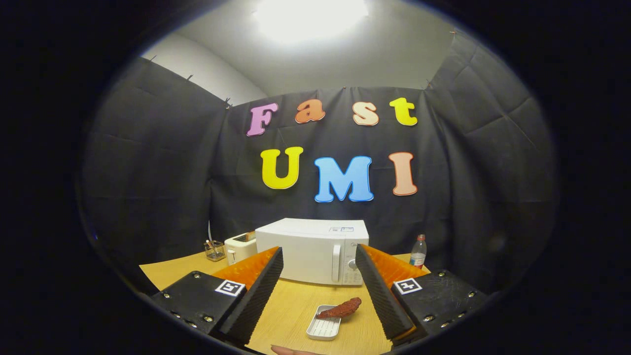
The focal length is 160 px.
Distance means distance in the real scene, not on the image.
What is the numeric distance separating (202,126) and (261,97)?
2.07 metres

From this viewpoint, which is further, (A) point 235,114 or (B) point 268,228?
(A) point 235,114

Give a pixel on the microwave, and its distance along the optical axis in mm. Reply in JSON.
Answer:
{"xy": [315, 249], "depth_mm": 475}

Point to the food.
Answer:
[340,309]

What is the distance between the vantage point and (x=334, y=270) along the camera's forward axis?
45.2cm

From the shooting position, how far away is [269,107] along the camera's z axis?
1.17 meters

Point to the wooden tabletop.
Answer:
[296,305]

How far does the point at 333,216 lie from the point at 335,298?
22.68 inches

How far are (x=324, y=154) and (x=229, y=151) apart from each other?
2.543ft

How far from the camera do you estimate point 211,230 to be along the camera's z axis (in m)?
1.06

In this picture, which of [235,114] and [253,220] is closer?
[253,220]

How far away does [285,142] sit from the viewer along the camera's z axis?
3.539 feet

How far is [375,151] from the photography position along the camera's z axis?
3.130 ft

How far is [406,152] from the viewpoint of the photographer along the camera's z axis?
91.6 centimetres

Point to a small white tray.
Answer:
(323,329)

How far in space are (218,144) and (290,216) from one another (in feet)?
3.12

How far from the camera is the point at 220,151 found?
1145mm

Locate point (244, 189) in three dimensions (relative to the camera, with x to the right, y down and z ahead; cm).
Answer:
(-54.8, 4.3, 106.1)

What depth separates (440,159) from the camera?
0.82 m

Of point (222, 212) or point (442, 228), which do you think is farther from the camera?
point (222, 212)

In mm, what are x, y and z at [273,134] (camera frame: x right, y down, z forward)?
(-351, -422, 1114)
